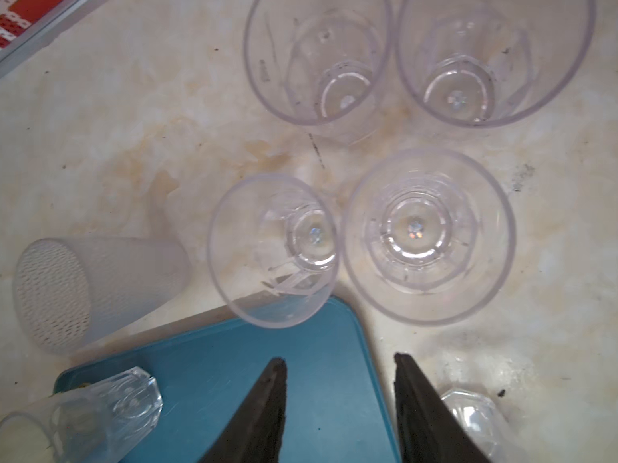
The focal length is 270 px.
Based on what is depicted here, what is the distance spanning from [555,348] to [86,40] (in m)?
0.532

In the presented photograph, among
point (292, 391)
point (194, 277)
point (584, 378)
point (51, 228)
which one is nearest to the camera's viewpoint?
point (584, 378)

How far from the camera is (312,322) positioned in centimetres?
24.5

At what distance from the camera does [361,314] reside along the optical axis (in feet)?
0.764

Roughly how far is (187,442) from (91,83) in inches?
14.91

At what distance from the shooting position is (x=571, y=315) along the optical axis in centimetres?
17.9

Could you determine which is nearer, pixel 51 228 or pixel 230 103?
pixel 230 103

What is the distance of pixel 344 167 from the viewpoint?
0.233 metres

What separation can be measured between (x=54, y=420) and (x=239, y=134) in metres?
0.271

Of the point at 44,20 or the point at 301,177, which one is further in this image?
the point at 44,20

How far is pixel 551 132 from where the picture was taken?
0.178 m

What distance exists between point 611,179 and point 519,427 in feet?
0.608

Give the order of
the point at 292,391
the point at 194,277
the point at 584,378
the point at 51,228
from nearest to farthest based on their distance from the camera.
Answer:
the point at 584,378
the point at 292,391
the point at 194,277
the point at 51,228

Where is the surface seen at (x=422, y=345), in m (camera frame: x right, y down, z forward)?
(0.095, 0.089, 0.217)

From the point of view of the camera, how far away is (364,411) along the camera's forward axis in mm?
232

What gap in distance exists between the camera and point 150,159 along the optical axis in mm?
302

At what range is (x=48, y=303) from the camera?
212 mm

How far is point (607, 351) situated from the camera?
172 millimetres

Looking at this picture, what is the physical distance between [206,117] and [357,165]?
16.0 cm

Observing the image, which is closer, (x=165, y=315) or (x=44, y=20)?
(x=165, y=315)

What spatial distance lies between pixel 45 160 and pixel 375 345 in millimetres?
426

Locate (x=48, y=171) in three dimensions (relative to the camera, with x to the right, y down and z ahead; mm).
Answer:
(-307, -68, 353)

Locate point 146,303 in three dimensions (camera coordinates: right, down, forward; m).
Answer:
(-0.138, 0.057, 0.247)
